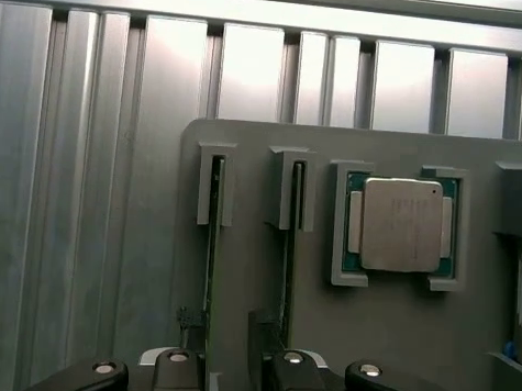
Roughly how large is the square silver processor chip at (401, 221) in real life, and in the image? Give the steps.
True span ≈ 4.3 cm
Edges: (399, 271), (404, 179)
Span in the image = √((404 - 399)² + (271 - 179)²) = 92 px
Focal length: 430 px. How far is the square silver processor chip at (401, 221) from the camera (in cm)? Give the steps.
Depth = focal length · true span / span in the image = 430 · 4.3 / 92 = 20.1 cm
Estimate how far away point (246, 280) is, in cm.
21.1
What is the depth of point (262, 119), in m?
0.222
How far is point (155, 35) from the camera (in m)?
0.222
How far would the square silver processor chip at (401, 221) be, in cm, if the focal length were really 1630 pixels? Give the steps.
Depth = focal length · true span / span in the image = 1630 · 4.3 / 92 = 76.2 cm
